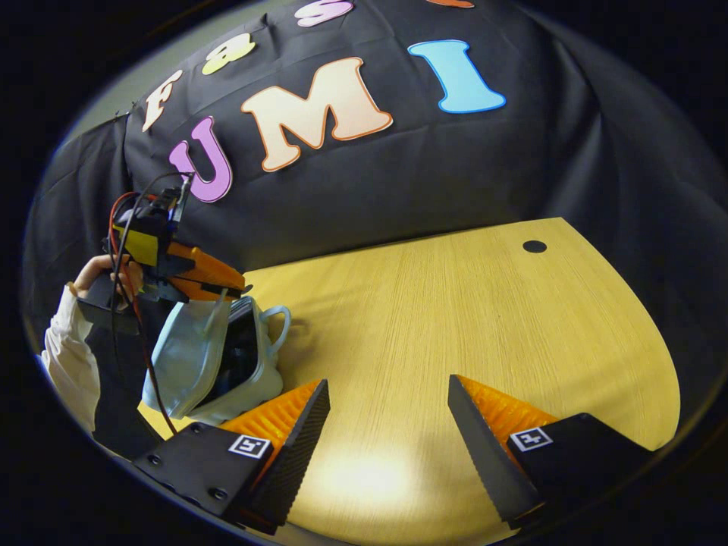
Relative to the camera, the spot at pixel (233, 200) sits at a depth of 0.692 metres.
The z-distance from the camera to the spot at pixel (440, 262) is 0.544 metres.
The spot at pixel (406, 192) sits 0.593 metres from the camera.
